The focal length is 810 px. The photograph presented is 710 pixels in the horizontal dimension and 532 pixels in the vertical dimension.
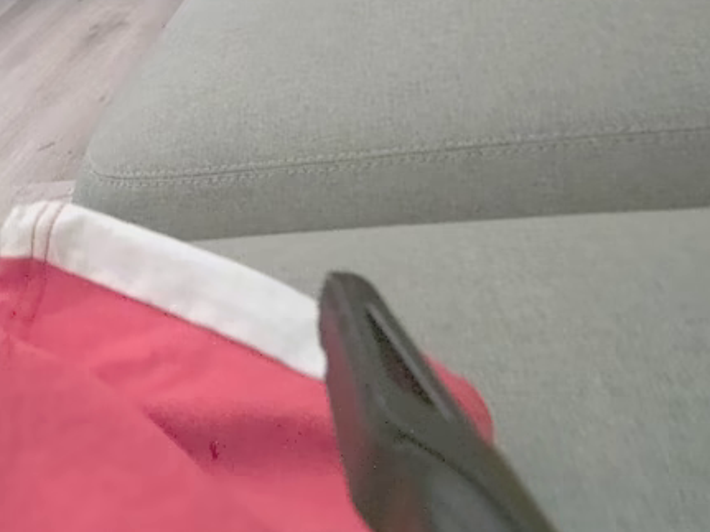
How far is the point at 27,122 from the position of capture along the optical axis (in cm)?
153.0

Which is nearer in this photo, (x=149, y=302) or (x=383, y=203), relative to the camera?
(x=149, y=302)

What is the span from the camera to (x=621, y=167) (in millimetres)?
514

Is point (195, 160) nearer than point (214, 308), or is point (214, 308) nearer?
point (214, 308)

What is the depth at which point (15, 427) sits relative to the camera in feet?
0.643

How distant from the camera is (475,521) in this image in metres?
0.077

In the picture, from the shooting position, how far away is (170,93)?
1.984ft

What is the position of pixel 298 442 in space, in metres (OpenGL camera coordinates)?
(-0.014, -0.042, -0.199)

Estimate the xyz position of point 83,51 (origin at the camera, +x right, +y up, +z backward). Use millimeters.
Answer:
(-633, 512, -1826)

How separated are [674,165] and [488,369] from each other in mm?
274

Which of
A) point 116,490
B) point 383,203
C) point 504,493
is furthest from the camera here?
point 383,203

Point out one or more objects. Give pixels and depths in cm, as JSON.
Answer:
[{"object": "garment", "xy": [144, 501], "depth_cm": 18.2}]

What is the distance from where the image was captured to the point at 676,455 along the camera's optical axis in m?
0.256

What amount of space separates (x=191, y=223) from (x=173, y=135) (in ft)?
0.228

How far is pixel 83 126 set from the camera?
4.829 ft

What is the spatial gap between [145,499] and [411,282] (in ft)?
0.592

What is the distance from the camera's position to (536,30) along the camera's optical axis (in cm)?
58.2

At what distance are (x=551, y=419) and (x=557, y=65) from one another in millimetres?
335
